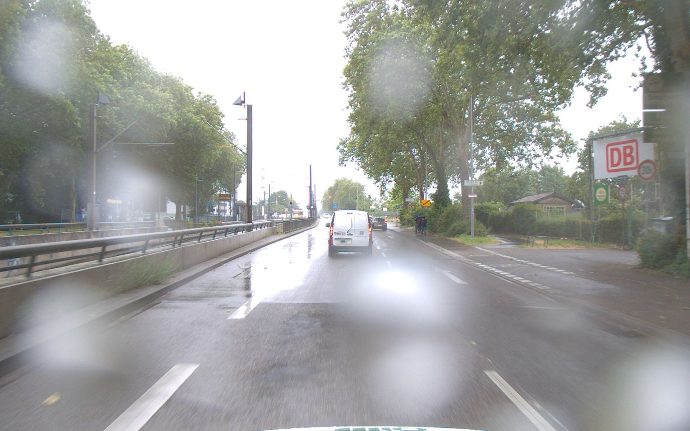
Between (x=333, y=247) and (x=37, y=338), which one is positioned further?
(x=333, y=247)

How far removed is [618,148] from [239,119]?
19.8 m

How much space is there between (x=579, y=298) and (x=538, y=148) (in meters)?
35.9

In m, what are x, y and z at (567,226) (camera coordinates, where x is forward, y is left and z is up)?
(35.43, -13.28, -0.85)

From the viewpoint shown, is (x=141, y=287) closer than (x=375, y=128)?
Yes

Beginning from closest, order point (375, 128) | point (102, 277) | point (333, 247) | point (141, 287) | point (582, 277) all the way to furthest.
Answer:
point (102, 277) → point (141, 287) → point (582, 277) → point (333, 247) → point (375, 128)

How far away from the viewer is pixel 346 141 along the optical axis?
79489mm

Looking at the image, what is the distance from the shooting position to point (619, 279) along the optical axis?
46.9 feet

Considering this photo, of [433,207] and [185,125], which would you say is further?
[185,125]

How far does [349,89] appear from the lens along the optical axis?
173ft

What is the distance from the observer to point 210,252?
18.1 metres

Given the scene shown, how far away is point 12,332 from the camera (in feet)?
21.4

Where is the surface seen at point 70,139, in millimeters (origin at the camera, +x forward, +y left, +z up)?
(58401, 28172, 6947)

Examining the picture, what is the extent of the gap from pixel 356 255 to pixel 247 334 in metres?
14.5

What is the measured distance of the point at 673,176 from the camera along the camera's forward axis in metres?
16.1

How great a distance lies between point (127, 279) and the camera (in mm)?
10422

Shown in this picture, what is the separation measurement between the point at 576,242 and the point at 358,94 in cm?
2082

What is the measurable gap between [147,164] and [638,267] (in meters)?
58.8

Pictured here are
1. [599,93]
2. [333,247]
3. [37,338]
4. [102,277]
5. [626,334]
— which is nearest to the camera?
[37,338]

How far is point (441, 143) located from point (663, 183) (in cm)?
3483

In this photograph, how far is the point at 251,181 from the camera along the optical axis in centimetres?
2971

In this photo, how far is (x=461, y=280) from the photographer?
48.0ft

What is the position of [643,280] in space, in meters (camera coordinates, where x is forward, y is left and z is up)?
(13.75, -6.95, -1.54)
